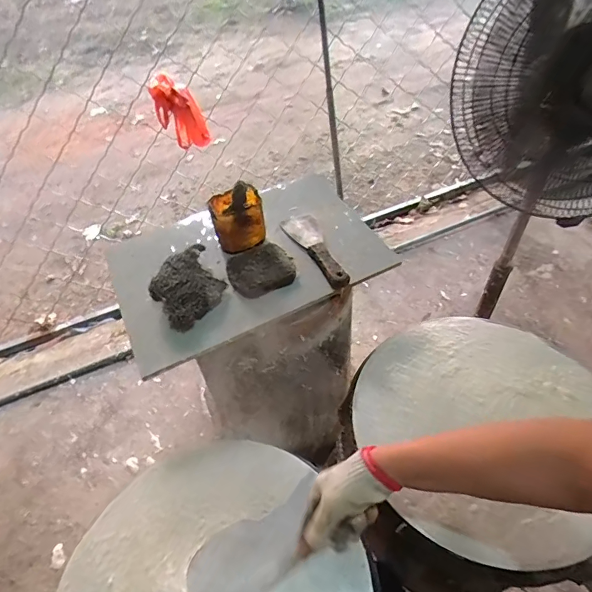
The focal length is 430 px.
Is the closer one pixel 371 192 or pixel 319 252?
pixel 319 252

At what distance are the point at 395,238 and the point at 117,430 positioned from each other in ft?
5.245

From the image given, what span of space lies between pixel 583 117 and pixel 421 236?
149.4cm

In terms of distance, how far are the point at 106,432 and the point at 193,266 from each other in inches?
44.06

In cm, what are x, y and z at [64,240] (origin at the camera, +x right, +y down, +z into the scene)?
(-135.8, -32.5, 252.3)

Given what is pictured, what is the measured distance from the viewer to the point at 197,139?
170.6 cm

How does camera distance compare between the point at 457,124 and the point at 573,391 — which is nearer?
the point at 573,391

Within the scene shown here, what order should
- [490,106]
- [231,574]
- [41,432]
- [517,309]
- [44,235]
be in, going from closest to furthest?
[231,574], [490,106], [41,432], [517,309], [44,235]

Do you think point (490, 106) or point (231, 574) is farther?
point (490, 106)

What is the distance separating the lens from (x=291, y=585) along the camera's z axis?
532 mm

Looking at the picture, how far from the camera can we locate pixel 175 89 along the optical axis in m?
1.589

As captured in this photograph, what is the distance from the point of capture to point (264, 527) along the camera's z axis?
564mm

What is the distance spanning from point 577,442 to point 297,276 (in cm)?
48.6

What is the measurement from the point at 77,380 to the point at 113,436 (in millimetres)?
331

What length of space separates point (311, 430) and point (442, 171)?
7.135ft

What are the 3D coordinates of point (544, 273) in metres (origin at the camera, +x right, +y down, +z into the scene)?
(1.214, -0.110, 2.099)

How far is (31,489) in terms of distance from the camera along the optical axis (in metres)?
1.451

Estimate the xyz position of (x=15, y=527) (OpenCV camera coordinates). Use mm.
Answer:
(-900, 741, 1377)

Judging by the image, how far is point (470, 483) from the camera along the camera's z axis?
1.477 ft

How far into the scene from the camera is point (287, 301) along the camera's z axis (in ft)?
2.394

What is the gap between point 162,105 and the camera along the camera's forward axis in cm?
160.3

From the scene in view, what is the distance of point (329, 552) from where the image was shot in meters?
0.551

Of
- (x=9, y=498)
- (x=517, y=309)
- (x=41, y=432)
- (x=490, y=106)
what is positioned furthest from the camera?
(x=517, y=309)
